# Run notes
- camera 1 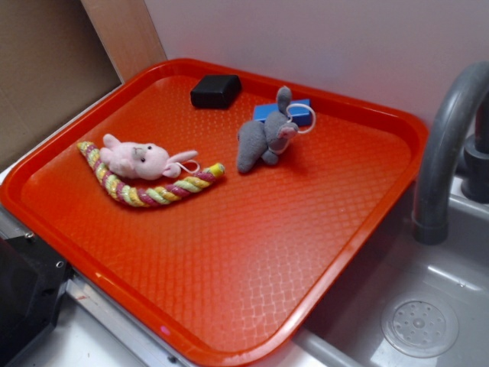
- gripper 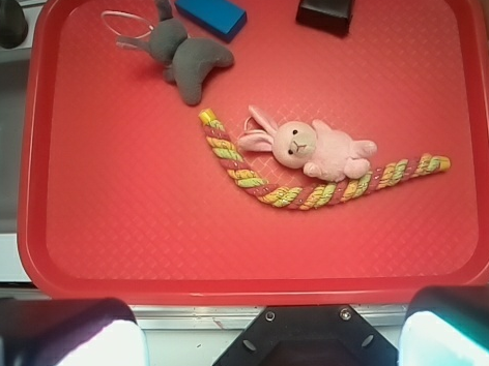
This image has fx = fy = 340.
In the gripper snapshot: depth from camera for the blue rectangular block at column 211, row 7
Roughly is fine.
33 cm

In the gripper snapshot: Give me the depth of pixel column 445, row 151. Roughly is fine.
30 cm

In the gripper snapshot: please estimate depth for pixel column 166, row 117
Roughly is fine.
33 cm

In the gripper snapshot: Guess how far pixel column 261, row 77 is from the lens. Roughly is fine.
33 cm

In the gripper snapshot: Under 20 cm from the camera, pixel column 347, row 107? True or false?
False

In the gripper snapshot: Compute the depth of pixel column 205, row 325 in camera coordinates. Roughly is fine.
30 cm

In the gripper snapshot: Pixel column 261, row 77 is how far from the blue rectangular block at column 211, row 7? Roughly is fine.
8 cm

